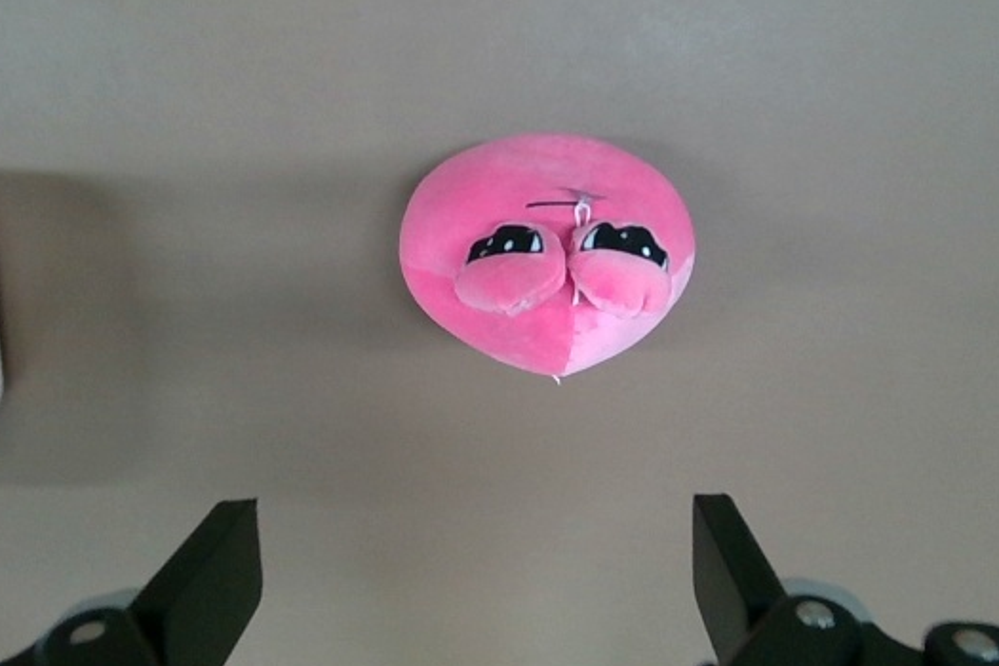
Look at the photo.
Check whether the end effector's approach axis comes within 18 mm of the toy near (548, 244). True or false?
false
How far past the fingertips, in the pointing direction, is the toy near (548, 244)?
approx. 22.2 cm
